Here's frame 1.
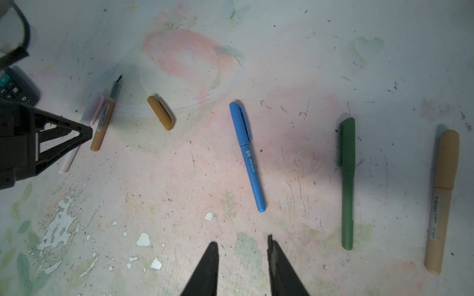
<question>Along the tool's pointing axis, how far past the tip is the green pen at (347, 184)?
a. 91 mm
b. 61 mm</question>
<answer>a</answer>
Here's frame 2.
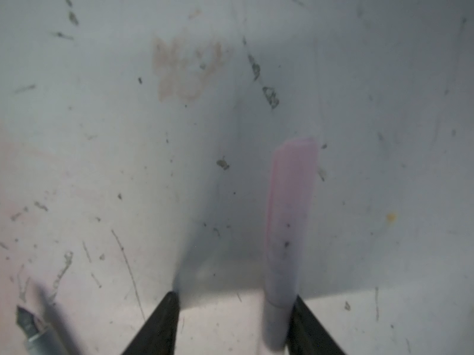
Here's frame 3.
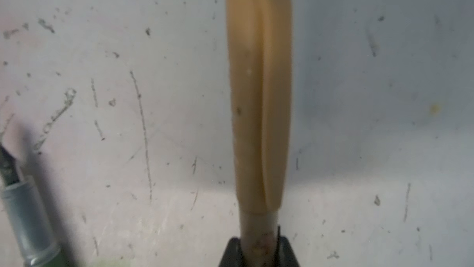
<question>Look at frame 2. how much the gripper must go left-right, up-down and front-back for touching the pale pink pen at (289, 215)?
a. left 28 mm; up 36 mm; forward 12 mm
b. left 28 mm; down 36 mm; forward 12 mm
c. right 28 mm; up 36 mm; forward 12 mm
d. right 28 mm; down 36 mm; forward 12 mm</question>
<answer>c</answer>
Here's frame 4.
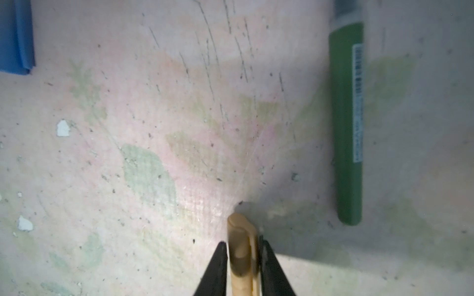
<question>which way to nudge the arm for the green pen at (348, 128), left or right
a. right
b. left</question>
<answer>a</answer>
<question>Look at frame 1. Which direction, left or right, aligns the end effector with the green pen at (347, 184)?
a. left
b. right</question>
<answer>b</answer>
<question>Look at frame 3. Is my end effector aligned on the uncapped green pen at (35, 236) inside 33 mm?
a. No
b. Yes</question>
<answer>a</answer>
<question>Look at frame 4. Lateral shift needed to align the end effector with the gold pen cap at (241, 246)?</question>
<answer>right 1 mm</answer>
